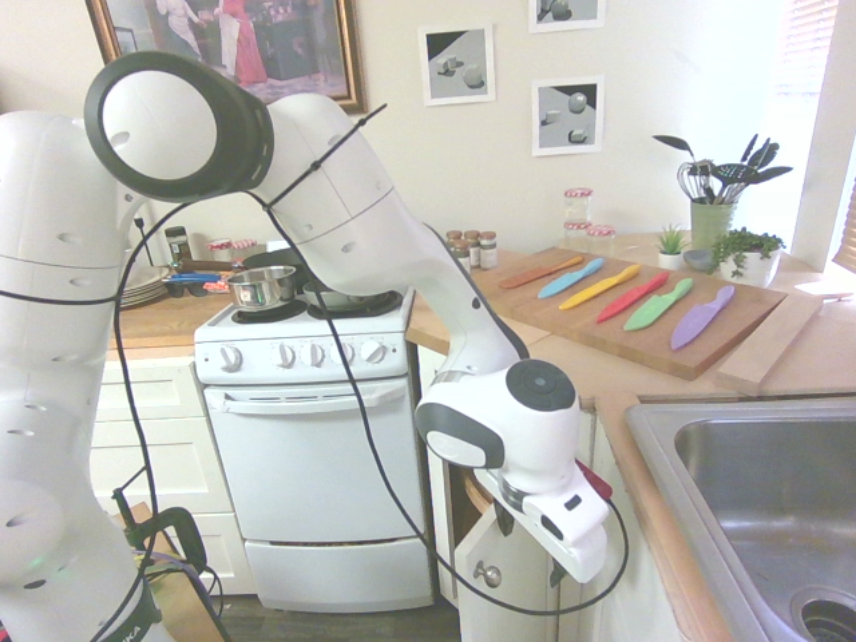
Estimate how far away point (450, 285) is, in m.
0.583
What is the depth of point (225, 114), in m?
0.355
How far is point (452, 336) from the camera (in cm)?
64.4
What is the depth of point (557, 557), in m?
0.623
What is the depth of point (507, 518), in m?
0.728
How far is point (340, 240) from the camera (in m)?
0.448
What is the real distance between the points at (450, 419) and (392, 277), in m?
0.167
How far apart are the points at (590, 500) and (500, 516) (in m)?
0.190
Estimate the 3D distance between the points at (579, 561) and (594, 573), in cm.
4.5
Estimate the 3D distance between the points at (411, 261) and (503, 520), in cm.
43.5
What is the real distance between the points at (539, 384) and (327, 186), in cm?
27.3
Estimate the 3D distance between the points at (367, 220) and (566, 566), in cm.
45.9
